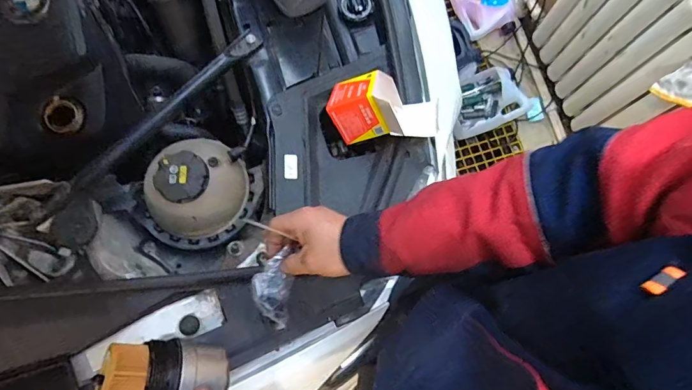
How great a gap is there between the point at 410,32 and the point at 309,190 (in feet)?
1.176

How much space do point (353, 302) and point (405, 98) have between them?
0.380 m

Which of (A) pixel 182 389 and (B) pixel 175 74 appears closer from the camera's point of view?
(A) pixel 182 389

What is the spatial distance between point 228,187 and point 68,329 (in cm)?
30.0

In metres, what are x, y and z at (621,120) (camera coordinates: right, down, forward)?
(0.816, -0.220, 1.239)

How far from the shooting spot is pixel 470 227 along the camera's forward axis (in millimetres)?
392

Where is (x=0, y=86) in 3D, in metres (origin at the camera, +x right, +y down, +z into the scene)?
(-0.548, -0.172, 0.665)

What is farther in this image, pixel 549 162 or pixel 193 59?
pixel 193 59

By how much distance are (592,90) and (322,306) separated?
114.9 centimetres

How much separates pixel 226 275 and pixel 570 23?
131.3 centimetres

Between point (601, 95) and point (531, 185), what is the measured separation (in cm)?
112.5

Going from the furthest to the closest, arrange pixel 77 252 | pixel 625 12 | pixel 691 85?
pixel 625 12
pixel 691 85
pixel 77 252

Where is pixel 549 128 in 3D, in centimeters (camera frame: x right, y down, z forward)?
(76.5, -25.1, 157.3)

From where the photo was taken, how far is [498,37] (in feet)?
5.415

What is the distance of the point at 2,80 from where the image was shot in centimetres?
66.7

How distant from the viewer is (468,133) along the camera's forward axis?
158.4 centimetres

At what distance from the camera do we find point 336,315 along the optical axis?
66.7 centimetres

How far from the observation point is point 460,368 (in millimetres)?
317

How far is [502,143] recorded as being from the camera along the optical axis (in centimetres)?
159.0

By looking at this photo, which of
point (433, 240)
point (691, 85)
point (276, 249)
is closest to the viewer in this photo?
point (433, 240)

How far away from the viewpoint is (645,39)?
107.6cm

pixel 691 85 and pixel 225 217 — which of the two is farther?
pixel 691 85

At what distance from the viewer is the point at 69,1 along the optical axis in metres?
0.701
